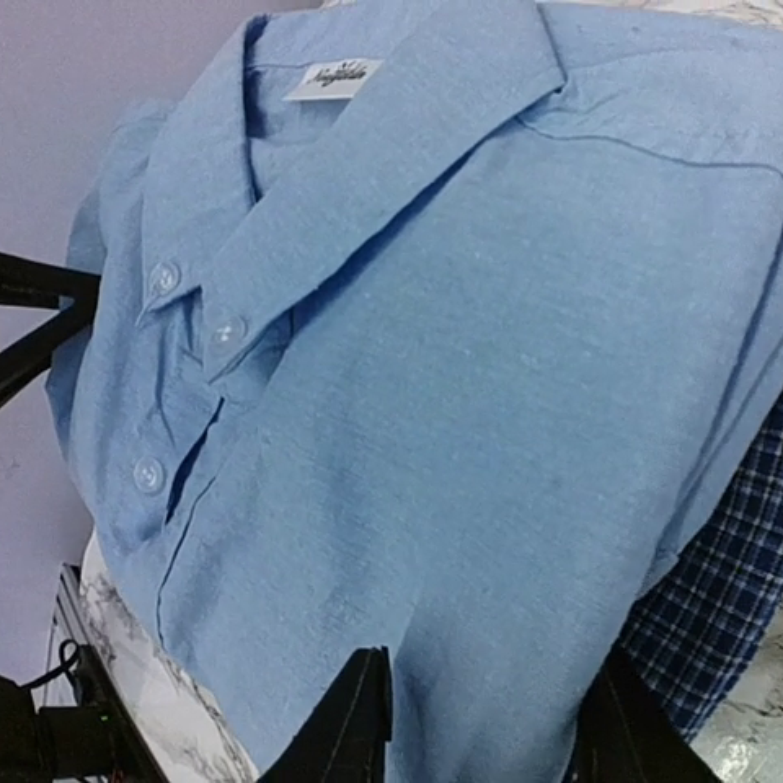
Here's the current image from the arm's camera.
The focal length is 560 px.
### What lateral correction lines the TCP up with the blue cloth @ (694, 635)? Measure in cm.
5cm to the right.

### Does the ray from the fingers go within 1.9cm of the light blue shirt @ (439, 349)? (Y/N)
N.

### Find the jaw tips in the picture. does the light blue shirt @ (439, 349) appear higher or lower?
Higher.

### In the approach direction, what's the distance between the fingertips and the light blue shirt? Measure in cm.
4cm.

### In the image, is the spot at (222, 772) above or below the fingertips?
Below.

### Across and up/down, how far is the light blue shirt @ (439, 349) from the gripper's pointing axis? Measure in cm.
1cm to the left, 5cm up.

